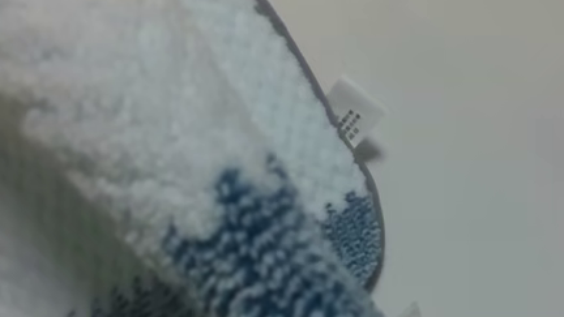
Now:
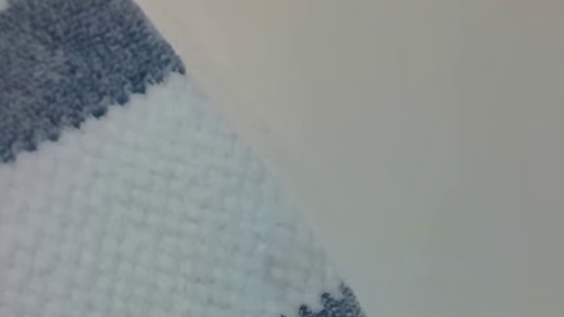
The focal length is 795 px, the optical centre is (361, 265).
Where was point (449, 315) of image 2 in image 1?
[525, 213]
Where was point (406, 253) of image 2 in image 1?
[485, 144]
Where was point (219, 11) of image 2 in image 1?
out of view
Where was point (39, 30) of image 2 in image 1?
out of view
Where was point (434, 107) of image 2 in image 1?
out of view
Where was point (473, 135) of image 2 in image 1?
out of view
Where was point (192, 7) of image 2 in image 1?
out of view
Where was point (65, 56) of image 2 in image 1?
out of view
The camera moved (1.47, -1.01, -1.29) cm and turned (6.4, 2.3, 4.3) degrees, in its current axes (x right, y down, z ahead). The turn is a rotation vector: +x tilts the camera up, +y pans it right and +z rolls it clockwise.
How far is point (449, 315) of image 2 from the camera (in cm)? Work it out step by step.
In image 1: (525, 213)
Lens distortion: small
Without the rotation = (525, 213) rotated by (-6.4, -2.3, -4.3) degrees = (491, 291)
Shift in x = 491 - 449 = 42 px
Pixels from centre = 491 - 361 = 130 px
Depth = (focal length * move right - pixels from centre * move ahead) / shift = (795 * 1.47 - 130 * (-1.29)) / 42 = (1168.65 - (-167.7)) / 42 = 1336.35 / 42 = 31.8 cm
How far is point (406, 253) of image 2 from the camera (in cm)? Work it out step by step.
In image 1: (485, 144)
Lens distortion: small
Without the rotation = (485, 144) rotated by (-6.4, -2.3, -4.3) degrees = (445, 226)
Shift in x = 445 - 406 = 39 px
Pixels from centre = 445 - 361 = 84 px
Depth = (focal length * move right - pixels from centre * move ahead) / shift = (795 * 1.47 - 84 * (-1.29)) / 39 = (1168.65 - (-108.36)) / 39 = 1277.01 / 39 = 32.7 cm
